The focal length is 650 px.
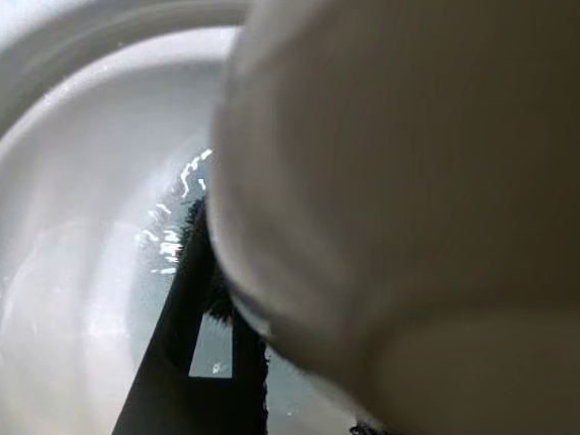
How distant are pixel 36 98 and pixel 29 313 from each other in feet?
0.382

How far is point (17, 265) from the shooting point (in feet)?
0.999

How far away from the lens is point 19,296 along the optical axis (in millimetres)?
311

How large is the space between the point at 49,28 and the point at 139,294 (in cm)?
16.3

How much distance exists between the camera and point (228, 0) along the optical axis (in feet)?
0.772

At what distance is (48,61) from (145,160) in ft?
0.300

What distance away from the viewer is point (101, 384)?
341mm

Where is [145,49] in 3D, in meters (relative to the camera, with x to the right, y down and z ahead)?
(-0.060, -0.069, 0.263)

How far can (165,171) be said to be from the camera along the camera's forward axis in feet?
1.117

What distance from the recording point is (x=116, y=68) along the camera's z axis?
26.5 centimetres

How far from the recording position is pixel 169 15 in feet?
0.807

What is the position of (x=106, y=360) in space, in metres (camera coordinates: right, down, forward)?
(-0.099, 0.077, 0.343)

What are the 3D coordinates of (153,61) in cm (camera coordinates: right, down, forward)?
(-5.7, -6.5, 26.6)

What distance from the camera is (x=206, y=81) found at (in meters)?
0.288

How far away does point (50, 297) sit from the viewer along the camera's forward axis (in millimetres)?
323
